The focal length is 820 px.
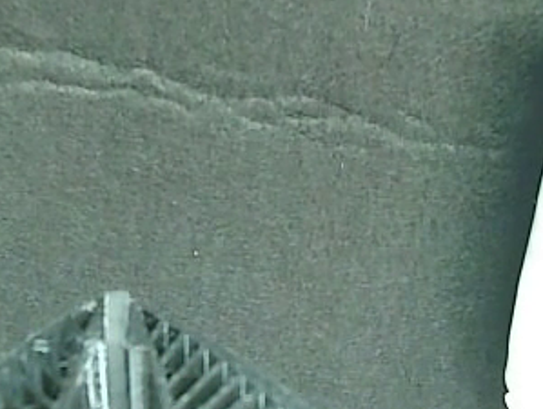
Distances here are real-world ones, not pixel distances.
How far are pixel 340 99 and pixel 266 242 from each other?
4.4 centimetres

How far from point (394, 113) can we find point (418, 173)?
0.02m

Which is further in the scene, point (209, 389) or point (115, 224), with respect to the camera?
point (115, 224)

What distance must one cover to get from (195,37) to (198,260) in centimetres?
6.2

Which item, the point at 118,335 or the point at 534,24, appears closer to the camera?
the point at 118,335

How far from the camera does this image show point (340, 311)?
240mm

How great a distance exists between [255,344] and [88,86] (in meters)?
0.09

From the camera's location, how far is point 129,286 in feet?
0.74

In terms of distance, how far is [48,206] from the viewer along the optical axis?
0.21 m

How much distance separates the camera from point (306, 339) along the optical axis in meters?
0.24

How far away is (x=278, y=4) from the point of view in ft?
0.67

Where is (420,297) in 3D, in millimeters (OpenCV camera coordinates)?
(42, 27, 242)

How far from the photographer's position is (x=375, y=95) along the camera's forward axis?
0.22 m

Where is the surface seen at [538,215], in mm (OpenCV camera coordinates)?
(73, 3, 234)

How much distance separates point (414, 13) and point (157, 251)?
0.299 ft

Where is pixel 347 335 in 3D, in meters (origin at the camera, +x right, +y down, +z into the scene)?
(0.022, 0.038, 0.244)

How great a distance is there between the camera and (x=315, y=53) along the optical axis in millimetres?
210

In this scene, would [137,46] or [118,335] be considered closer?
[118,335]

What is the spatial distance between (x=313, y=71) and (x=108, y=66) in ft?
0.17

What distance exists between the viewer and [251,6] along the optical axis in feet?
0.67

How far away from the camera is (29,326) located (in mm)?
228
